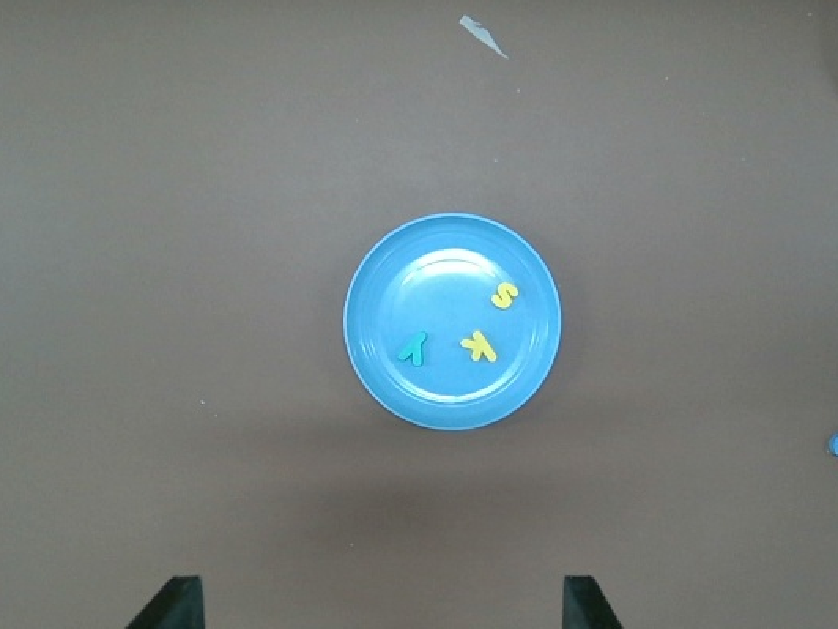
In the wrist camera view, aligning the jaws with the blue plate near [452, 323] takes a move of 3.7 cm right and 5.8 cm up.
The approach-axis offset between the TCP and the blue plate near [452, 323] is 41.5 cm.
